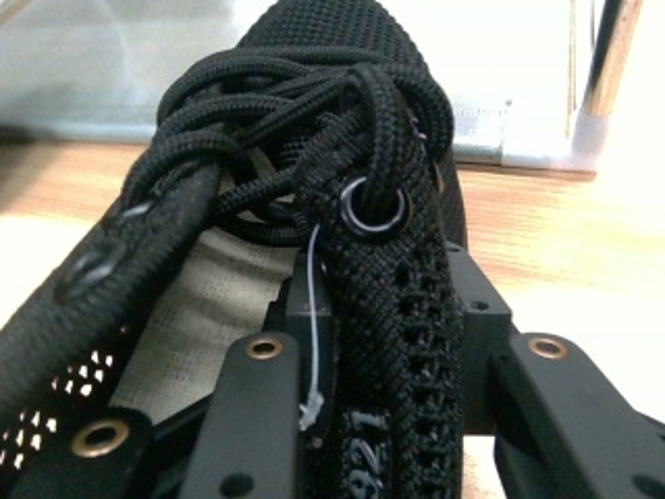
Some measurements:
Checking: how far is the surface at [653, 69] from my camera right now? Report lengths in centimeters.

19.6

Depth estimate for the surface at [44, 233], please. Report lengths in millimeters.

223

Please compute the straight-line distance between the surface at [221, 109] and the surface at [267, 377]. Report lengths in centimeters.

5.5

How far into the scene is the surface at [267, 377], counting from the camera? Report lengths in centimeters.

6.5

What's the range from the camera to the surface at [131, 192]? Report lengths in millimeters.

82

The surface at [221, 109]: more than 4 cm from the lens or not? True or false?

True.

